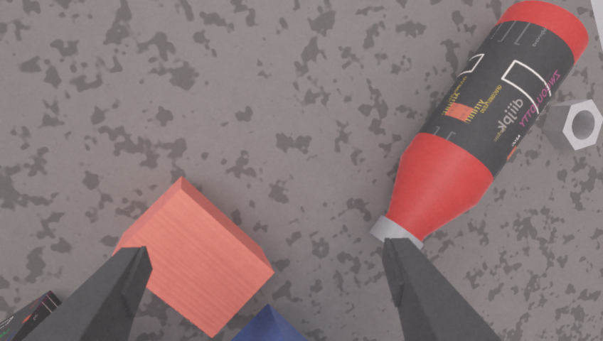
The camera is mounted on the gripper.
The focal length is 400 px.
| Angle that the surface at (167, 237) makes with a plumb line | 90 deg |
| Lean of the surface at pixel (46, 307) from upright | 0 deg |
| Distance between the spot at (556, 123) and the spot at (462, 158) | 12 centimeters |
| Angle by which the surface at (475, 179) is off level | 5 deg |
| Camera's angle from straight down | 18 deg |
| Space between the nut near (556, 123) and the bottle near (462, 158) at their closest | 3 centimeters |
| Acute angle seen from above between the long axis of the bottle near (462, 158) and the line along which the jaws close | 51 deg |
